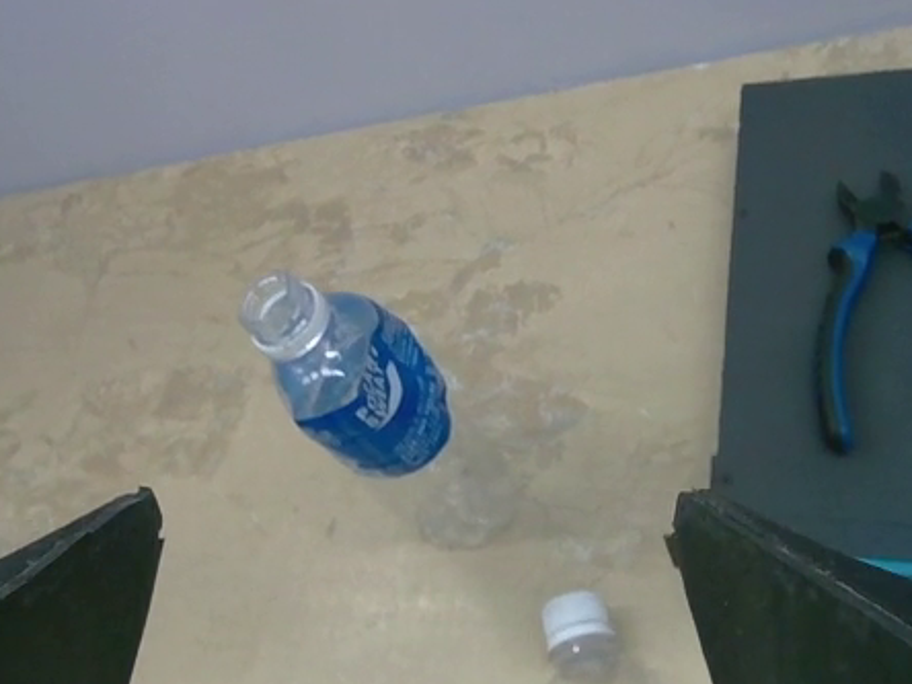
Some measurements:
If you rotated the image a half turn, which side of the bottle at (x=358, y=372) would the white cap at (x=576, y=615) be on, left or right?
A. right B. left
B. left
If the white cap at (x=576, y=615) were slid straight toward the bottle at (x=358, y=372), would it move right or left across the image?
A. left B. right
A. left
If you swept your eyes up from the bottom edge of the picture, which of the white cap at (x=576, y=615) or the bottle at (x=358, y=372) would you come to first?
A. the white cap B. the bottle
A. the white cap
